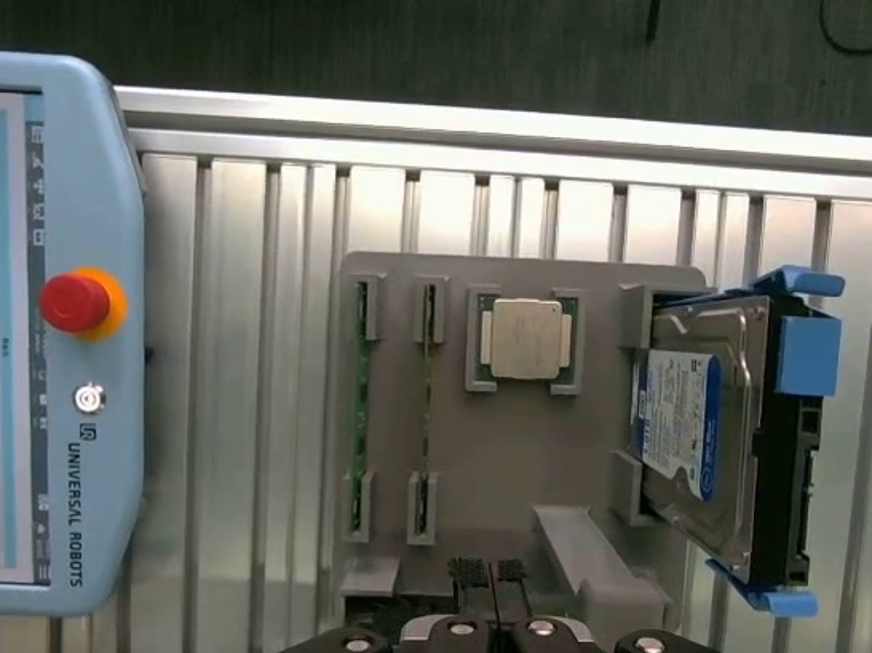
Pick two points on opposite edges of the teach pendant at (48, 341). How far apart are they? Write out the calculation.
Real span ≈ 29.4 cm
Edges: (48, 55), (48, 615)
Span in pixels = 615 − 55 = 560 px
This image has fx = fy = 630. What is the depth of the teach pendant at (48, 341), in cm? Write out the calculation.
Distance from the camera = focal length × real span / span in pixels = 630 × 29.4 / 560 = 33.1 cm
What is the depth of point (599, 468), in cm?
36.5
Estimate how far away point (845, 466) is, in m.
0.376
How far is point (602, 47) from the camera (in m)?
1.191
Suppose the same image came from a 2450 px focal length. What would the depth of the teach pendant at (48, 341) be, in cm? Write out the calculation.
Distance from the camera = focal length × real span / span in pixels = 2450 × 29.4 / 560 = 128.6 cm
